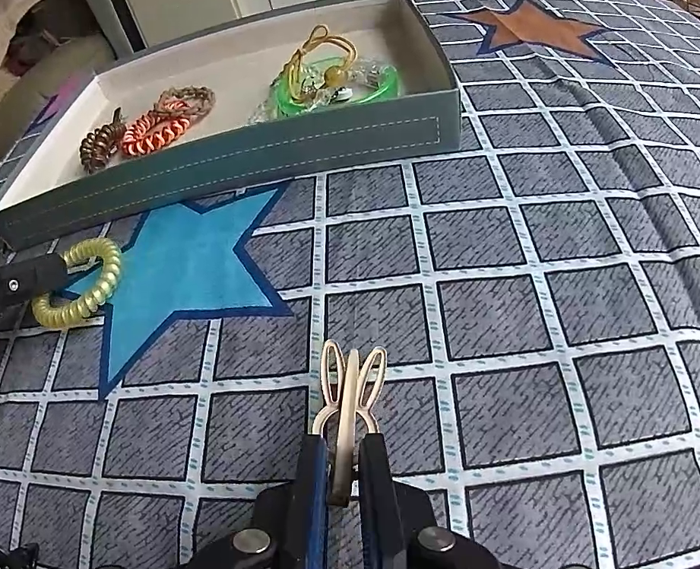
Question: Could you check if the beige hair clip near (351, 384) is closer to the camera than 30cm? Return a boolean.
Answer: True

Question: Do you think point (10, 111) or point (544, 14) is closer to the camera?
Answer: Point (544, 14).

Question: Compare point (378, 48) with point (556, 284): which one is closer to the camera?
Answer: Point (556, 284).

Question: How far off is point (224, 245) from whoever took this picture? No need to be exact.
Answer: About 21cm.

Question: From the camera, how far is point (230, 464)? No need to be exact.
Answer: About 15cm.

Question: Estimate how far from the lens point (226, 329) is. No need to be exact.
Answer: About 18cm.

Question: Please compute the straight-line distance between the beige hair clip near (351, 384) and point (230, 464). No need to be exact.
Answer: About 5cm.

